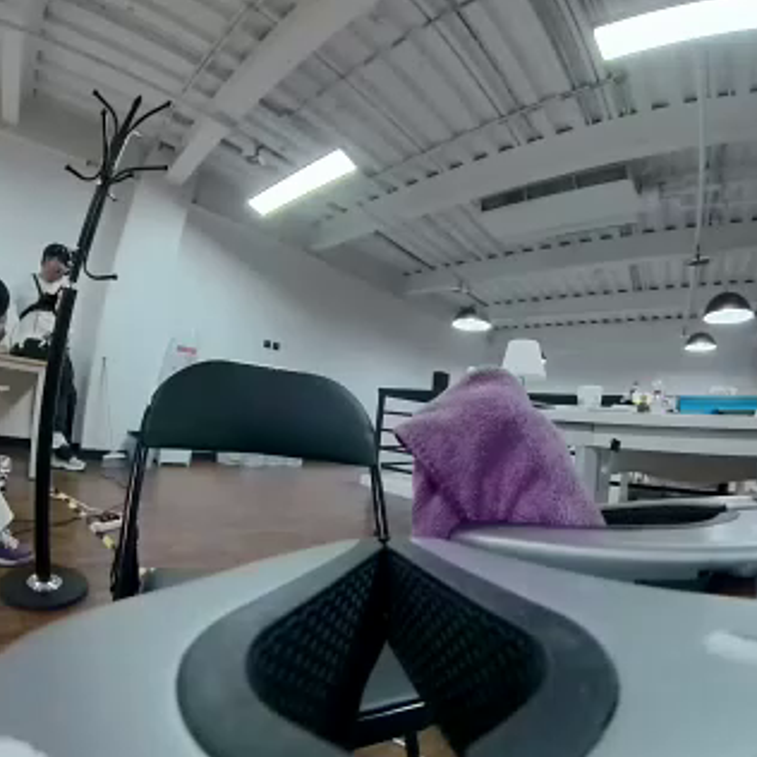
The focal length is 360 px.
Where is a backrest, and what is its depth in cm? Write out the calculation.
Pixel: (216, 403)
Opposite edges: (151, 400), (366, 420)
Size in the image = sqrt((366 - 151)^2 + (420 - 400)^2) = 216 px
Real size ≈ 40.9 cm
Distance from the camera = focal length * real size / size in the image = 360 * 40.9 / 216 = 68.2 cm
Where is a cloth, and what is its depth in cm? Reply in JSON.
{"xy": [494, 463], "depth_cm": 12.3}
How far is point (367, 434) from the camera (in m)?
0.724
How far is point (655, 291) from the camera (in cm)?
438.5
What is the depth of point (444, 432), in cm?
13.1
